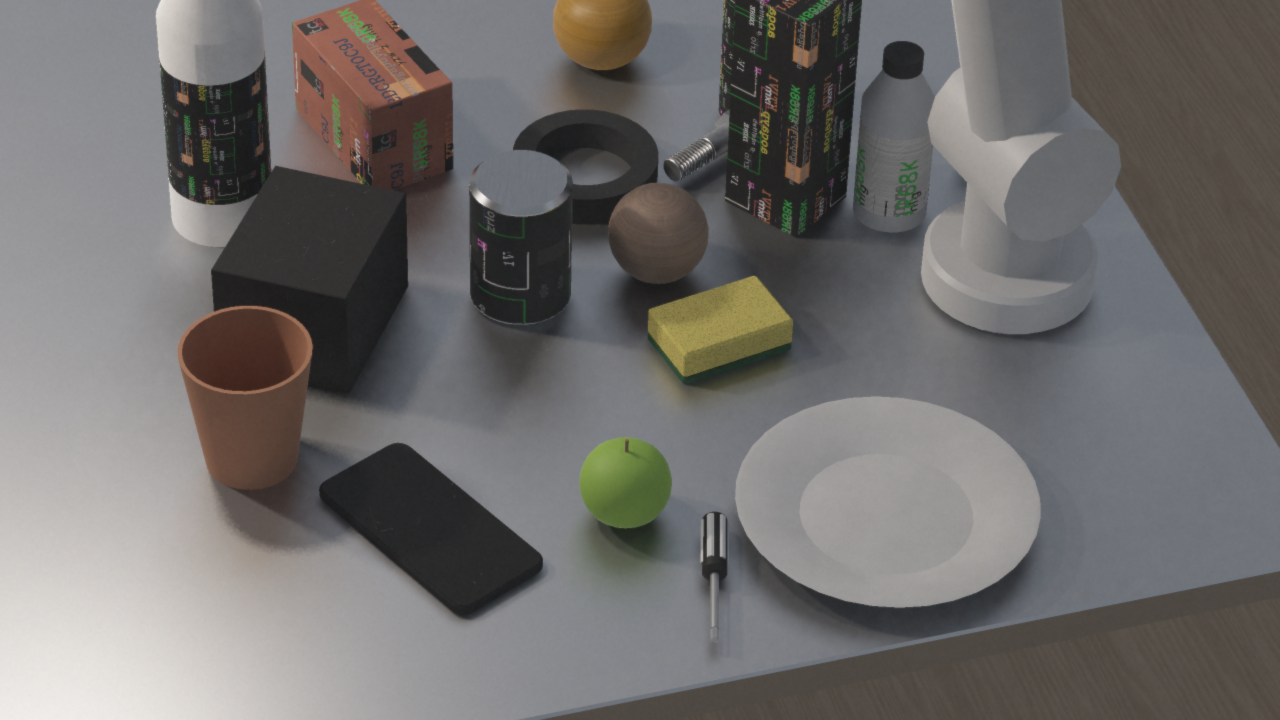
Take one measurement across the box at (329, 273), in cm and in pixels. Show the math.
Real size ≈ 13.3 cm
Edge pixels: (239, 224), (395, 309)
Size in pixels = √((395 - 239)² + (309 - 224)²) = 178 px
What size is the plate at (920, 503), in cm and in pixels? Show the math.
Real size ≈ 20.8 cm
Edge pixels: (736, 490), (1040, 513)
Size in pixels = √((1040 - 736)² + (513 - 490)²) = 305 px
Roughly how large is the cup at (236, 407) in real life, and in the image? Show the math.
Real size ≈ 12.3 cm
Edge pixels: (227, 484), (250, 306)
Size in pixels = √((250 - 227)² + (484 - 306)²) = 179 px
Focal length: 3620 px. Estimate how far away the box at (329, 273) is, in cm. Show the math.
Distance = focal length × real size / size in pixels = 3620 × 13.3 / 178 = 270.5 cm
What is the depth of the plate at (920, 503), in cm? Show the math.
Distance = focal length × real size / size in pixels = 3620 × 20.8 / 305 = 246.9 cm
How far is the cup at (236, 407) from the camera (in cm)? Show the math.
Distance = focal length × real size / size in pixels = 3620 × 12.3 / 179 = 248.7 cm
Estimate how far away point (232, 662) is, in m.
2.37
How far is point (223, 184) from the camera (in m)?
2.65
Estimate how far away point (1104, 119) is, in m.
3.96
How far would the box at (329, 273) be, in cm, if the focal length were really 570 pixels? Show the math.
Distance = focal length × real size / size in pixels = 570 × 13.3 / 178 = 42.6 cm
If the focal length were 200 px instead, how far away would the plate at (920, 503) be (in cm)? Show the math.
Distance = focal length × real size / size in pixels = 200 × 20.8 / 305 = 13.6 cm
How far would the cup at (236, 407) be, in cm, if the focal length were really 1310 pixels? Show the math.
Distance = focal length × real size / size in pixels = 1310 × 12.3 / 179 = 90.0 cm
